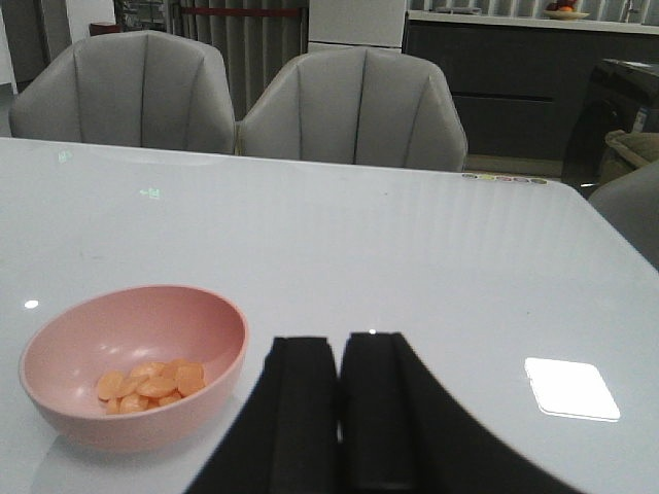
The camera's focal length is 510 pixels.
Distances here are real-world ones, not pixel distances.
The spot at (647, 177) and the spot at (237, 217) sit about 573 millimetres from each other.
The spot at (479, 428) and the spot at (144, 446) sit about 254 millimetres from each other.
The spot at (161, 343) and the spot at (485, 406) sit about 244 millimetres from each other.
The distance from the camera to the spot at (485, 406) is 369 millimetres.
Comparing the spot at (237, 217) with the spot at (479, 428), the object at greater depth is the spot at (237, 217).
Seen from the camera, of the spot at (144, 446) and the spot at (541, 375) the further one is the spot at (541, 375).
